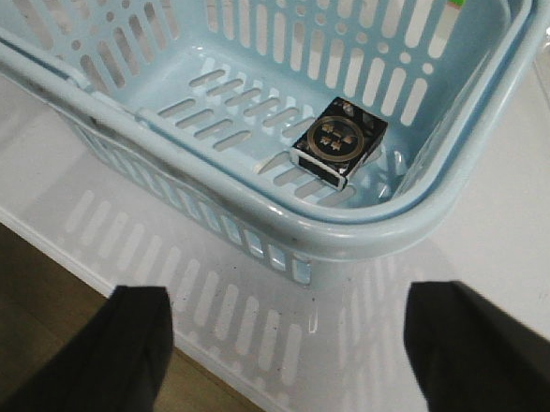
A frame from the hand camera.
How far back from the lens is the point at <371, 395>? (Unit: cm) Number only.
32.7
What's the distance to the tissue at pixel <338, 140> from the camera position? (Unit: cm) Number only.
39.0
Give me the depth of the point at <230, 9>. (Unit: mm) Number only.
430
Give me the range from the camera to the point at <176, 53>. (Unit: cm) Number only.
45.8
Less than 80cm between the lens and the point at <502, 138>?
Yes.
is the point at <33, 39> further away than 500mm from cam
No.
